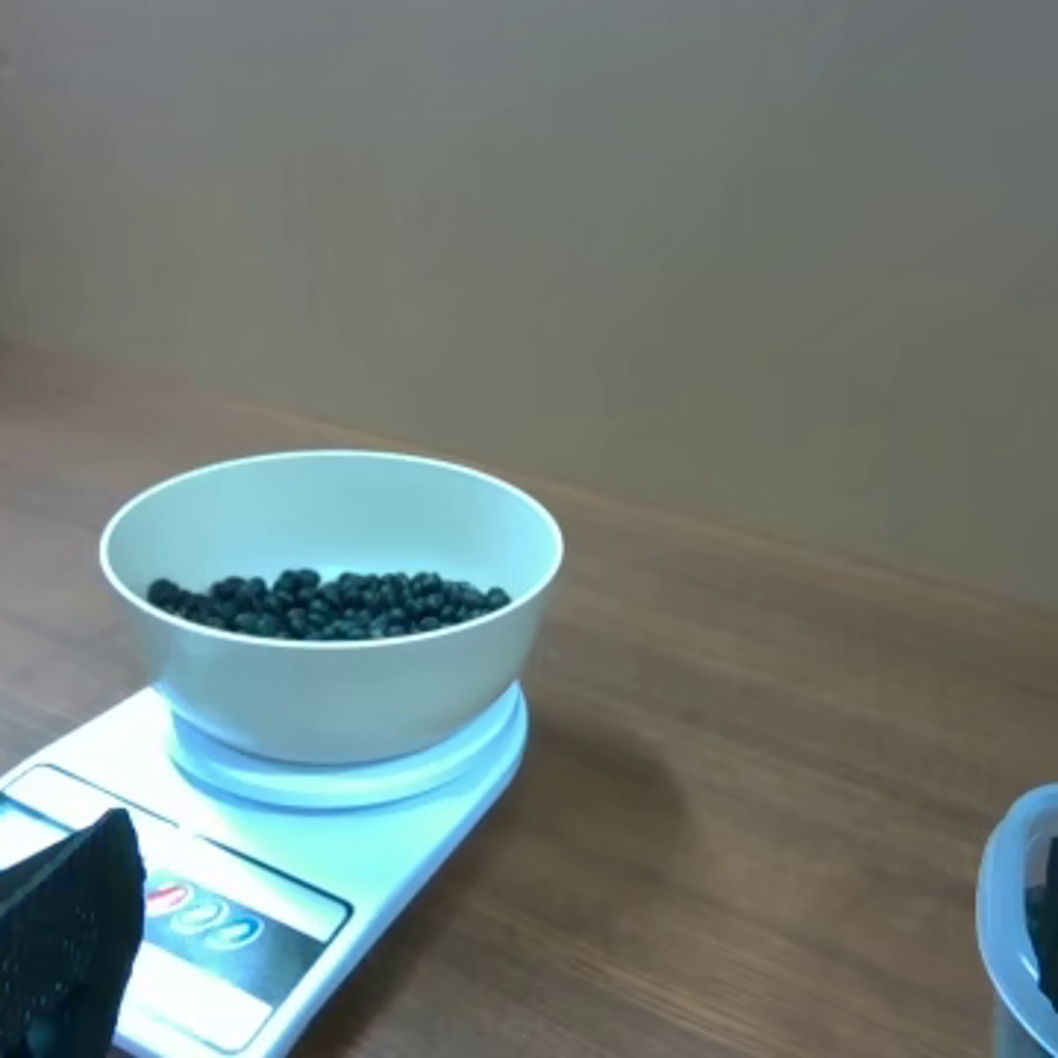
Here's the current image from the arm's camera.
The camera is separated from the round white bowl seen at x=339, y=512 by 0.435 meters.
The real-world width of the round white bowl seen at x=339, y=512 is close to 0.131 meters.
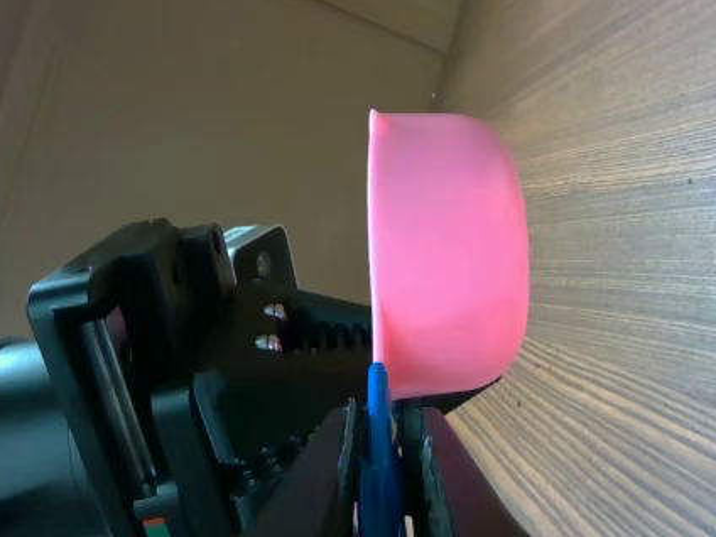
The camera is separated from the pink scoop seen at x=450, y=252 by 0.104 meters.
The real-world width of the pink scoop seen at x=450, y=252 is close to 0.031 meters.
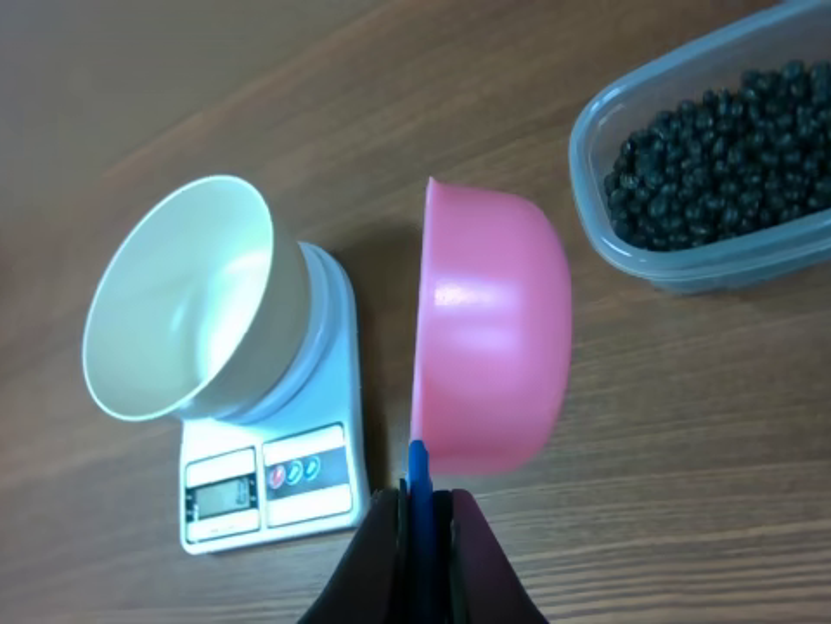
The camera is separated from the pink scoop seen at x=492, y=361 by 0.102 meters.
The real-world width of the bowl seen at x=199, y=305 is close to 0.157 meters.
